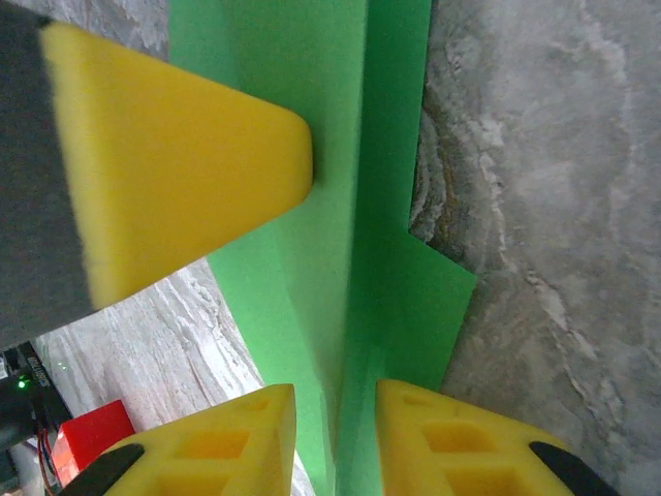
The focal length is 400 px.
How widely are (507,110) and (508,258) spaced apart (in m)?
0.027

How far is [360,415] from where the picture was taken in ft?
0.337

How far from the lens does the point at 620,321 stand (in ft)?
0.217

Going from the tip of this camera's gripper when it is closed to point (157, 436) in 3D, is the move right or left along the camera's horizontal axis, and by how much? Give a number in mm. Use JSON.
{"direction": "left", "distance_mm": 30}

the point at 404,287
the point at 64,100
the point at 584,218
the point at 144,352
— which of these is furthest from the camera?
the point at 144,352

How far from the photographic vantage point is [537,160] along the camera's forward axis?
0.070 meters

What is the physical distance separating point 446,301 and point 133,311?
0.571 feet

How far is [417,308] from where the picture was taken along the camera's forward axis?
8.8 cm

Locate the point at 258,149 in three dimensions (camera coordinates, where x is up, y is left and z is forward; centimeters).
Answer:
(1.6, 1.2, 6.5)

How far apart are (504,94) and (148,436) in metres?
0.085

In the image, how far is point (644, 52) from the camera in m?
0.058

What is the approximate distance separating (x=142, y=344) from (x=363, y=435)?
0.146 m

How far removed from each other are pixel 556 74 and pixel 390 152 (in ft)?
0.102

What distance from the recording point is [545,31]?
65 millimetres

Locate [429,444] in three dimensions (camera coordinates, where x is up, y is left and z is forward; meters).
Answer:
(-0.031, -0.016, 0.064)

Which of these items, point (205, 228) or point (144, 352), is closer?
point (205, 228)

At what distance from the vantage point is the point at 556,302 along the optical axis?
0.072 m

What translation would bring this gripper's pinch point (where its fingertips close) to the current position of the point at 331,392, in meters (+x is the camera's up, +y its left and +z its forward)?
(-0.001, 0.001, 0.009)

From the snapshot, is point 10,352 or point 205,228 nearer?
point 205,228

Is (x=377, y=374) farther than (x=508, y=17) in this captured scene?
Yes

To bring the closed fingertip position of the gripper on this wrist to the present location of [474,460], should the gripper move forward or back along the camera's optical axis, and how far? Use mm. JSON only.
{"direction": "back", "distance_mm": 35}

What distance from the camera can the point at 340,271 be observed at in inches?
3.58

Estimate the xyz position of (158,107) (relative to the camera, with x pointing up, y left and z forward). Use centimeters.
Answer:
(1.8, 2.3, 5.2)

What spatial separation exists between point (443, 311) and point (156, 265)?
5.7cm

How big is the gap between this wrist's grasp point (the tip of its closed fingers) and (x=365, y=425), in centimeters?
1.5

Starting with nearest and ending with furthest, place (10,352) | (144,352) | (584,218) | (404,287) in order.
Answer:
1. (584,218)
2. (404,287)
3. (144,352)
4. (10,352)

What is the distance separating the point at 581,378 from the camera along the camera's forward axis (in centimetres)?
7.1
